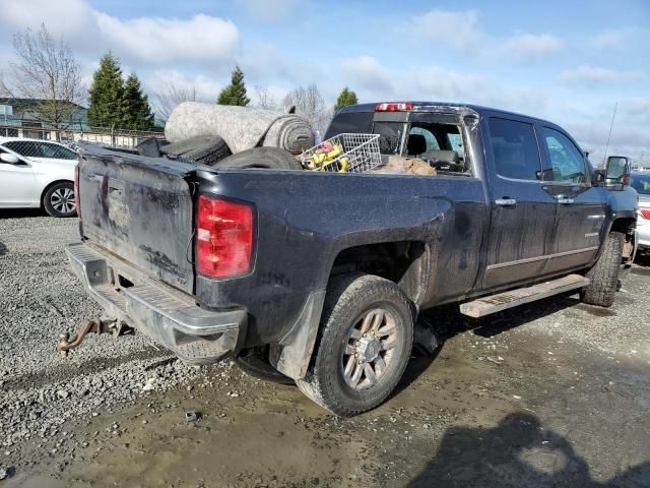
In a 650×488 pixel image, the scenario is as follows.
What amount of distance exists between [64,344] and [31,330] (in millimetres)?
1087

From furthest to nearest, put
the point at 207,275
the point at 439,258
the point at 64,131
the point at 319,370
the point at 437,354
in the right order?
the point at 64,131, the point at 437,354, the point at 439,258, the point at 319,370, the point at 207,275

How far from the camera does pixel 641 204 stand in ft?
28.5

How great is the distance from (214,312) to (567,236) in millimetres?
3687

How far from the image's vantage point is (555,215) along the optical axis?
15.2 ft

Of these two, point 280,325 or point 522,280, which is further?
point 522,280

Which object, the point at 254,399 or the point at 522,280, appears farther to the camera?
the point at 522,280

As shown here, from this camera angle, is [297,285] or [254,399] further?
[254,399]

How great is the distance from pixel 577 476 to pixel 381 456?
1099 mm

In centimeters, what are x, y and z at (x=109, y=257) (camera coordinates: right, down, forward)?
(-141, 9, 343)

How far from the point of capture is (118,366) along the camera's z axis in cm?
379

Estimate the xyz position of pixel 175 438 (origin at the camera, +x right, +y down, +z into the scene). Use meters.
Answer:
(-0.86, 1.12, 3.02)

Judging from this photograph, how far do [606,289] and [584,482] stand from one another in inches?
143

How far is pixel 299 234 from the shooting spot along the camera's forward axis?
8.93 ft

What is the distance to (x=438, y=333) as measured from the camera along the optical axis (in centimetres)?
503

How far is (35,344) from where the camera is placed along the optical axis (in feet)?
13.1

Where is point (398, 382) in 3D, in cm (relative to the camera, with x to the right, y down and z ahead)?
(54, 102, 388)

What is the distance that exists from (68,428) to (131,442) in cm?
40

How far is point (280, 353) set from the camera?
3.00 m

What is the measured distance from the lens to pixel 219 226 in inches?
98.5

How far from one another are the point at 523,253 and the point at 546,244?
1.36ft

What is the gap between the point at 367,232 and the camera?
3.05 metres

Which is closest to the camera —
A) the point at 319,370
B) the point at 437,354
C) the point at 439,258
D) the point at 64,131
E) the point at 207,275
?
the point at 207,275
